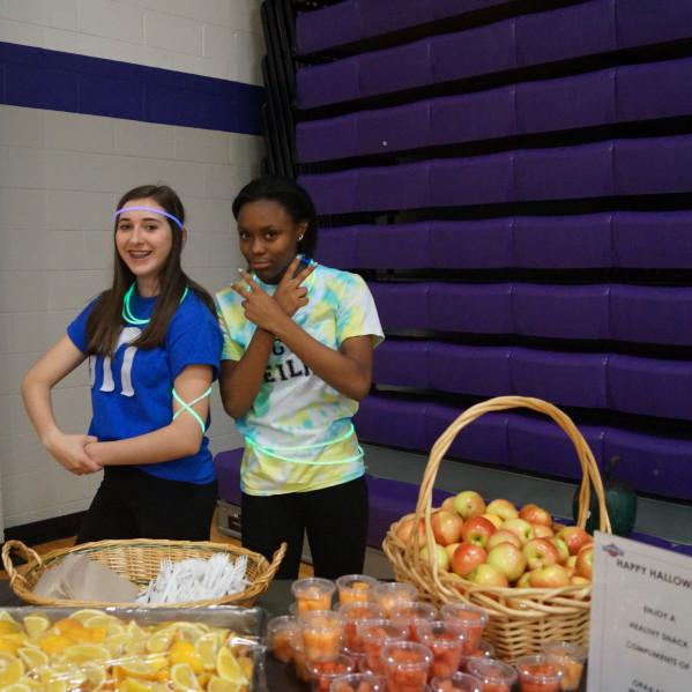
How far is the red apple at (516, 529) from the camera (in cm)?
143.5
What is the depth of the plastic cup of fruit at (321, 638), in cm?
115.7
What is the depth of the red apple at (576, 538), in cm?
143.9
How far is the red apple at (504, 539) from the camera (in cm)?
136.9
